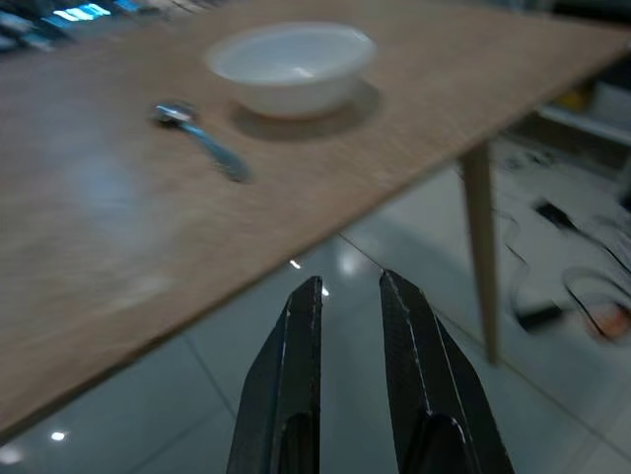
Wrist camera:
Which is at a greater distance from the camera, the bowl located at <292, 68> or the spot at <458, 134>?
The bowl located at <292, 68>.
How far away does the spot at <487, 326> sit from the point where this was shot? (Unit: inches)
About 33.1in.
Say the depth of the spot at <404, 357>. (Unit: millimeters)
About 79mm.
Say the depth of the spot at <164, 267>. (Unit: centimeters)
About 27.9cm.
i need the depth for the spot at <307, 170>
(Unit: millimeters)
About 346mm.
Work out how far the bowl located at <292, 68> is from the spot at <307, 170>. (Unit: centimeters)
About 17.9cm.
